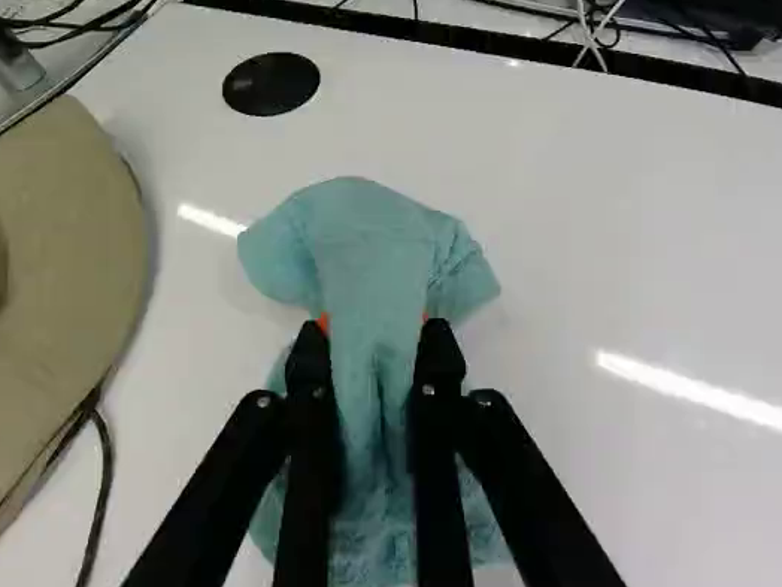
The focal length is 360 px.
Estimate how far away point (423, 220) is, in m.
0.167
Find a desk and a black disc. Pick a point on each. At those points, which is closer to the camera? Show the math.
Desk: pixel (596, 236), depth ≈ 22.7 cm
Black disc: pixel (270, 82), depth ≈ 31.4 cm
Comparison: 22.7 < 31.4
Closer: desk
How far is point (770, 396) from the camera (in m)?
0.177
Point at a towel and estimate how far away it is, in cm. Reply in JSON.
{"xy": [379, 251], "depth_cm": 15.0}
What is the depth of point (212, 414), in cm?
18.5
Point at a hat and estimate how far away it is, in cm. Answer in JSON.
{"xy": [30, 326], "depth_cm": 19.1}
